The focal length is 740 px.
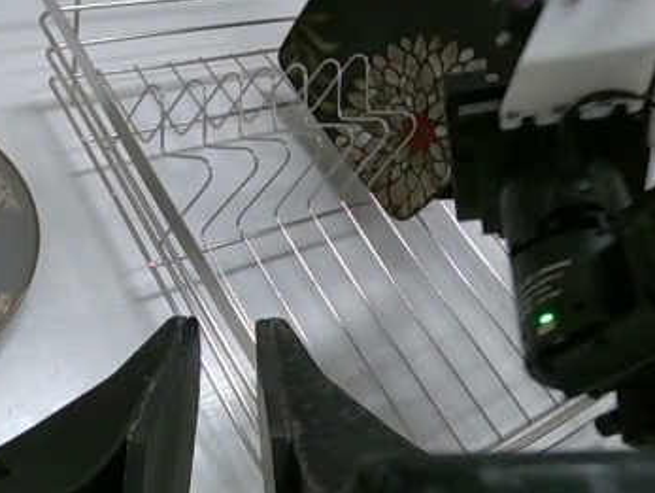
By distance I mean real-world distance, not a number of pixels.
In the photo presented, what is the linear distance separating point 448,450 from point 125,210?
0.27 meters

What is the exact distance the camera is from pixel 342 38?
578 millimetres

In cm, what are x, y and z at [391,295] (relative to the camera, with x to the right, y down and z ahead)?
(4.6, 3.6, 54.9)

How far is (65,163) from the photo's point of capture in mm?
499

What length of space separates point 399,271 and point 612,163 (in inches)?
10.01

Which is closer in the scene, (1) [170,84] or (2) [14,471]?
(2) [14,471]

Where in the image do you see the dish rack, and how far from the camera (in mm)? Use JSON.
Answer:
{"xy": [212, 163], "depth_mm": 557}

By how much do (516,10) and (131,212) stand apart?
0.962 ft

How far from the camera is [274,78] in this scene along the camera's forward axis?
644 millimetres

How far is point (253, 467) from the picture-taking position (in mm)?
428

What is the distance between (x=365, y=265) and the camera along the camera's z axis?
0.56 meters

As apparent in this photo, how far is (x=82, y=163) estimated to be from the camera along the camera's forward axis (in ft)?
1.66

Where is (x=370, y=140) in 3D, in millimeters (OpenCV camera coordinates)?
(32, -81, 572)

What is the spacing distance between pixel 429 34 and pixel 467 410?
0.866 feet

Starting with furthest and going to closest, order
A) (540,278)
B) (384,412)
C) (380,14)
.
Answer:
(380,14) → (384,412) → (540,278)

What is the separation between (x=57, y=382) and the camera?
16.05 inches

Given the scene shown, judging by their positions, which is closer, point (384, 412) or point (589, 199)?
point (589, 199)

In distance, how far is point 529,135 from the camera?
339 mm
